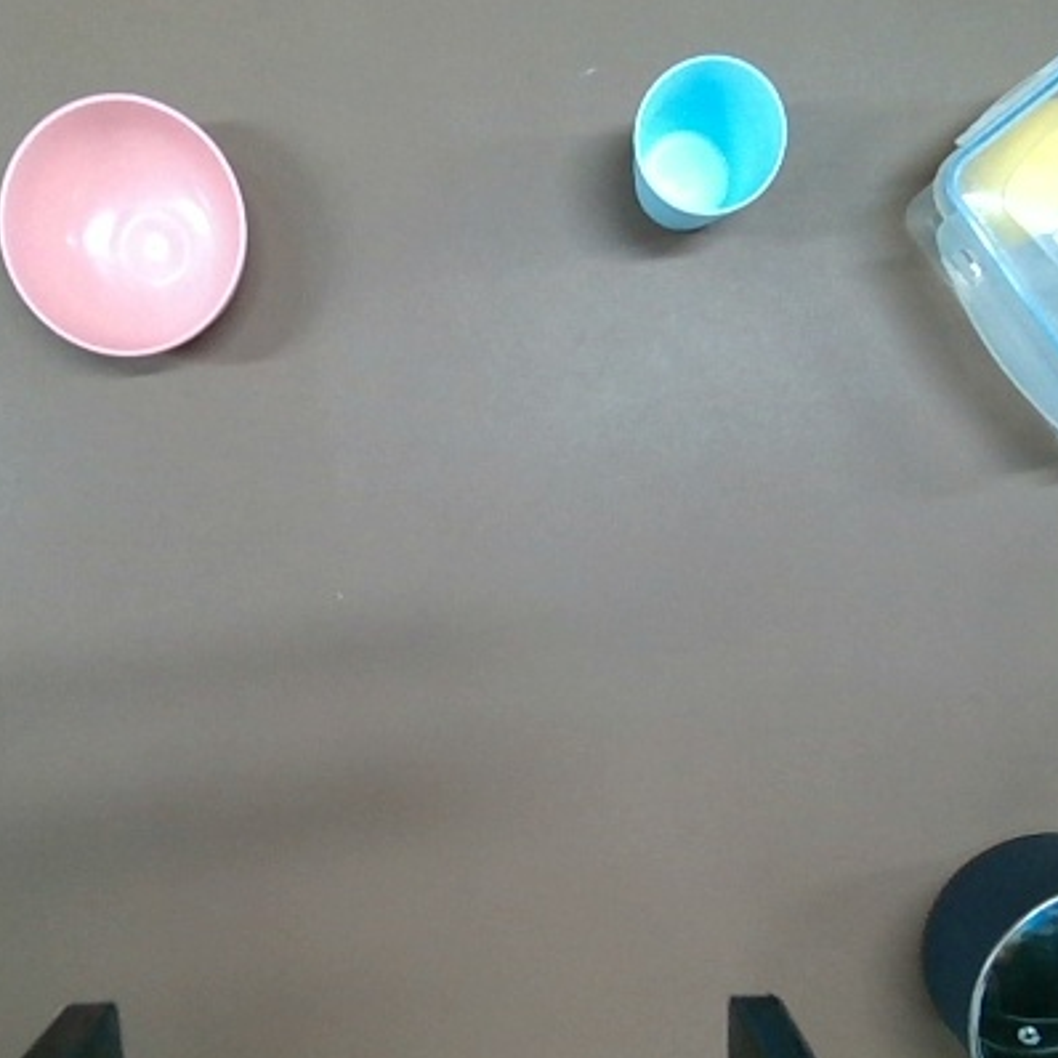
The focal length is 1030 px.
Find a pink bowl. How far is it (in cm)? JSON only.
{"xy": [123, 232], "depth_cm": 58.5}
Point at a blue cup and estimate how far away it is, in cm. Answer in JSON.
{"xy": [713, 120], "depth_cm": 55.9}
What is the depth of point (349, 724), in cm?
64.5
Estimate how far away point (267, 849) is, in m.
0.660
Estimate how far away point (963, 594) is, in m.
0.626
